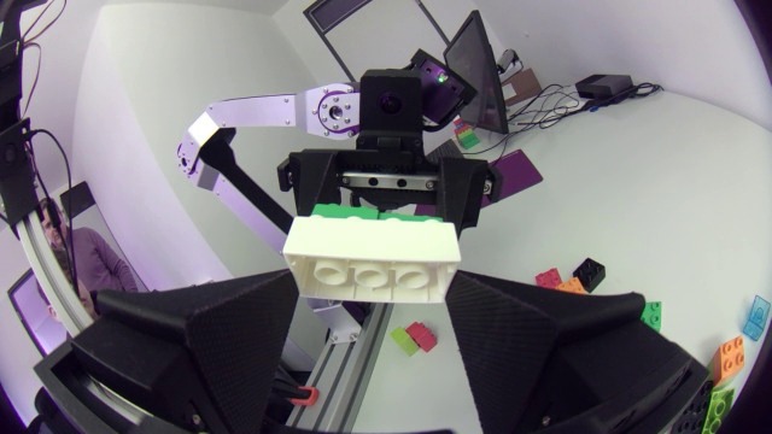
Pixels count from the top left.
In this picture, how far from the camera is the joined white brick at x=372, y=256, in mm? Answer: 94
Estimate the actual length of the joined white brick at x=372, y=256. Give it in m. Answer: 0.065
